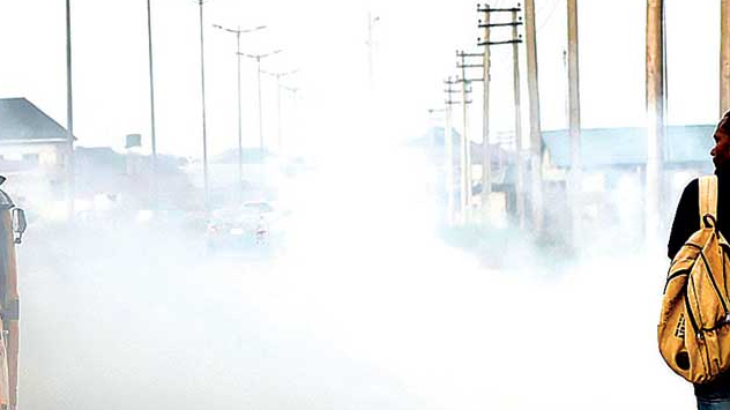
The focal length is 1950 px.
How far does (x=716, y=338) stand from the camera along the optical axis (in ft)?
24.0

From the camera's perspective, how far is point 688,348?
24.1 feet

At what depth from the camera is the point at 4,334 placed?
43.9 feet

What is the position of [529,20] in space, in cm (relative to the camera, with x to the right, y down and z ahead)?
(386, -435, 4632)

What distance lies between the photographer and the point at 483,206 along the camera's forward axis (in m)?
78.8

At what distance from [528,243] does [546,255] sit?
5049mm

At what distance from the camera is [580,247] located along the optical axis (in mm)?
45647

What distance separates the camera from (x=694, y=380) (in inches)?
290

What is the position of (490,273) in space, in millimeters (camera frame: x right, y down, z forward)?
(3036, 1657, 47642)

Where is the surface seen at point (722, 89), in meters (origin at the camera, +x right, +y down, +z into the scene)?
(4.43, -1.43, 24.58)

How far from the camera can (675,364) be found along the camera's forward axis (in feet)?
24.3

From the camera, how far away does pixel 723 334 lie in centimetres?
731

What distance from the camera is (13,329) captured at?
555 inches
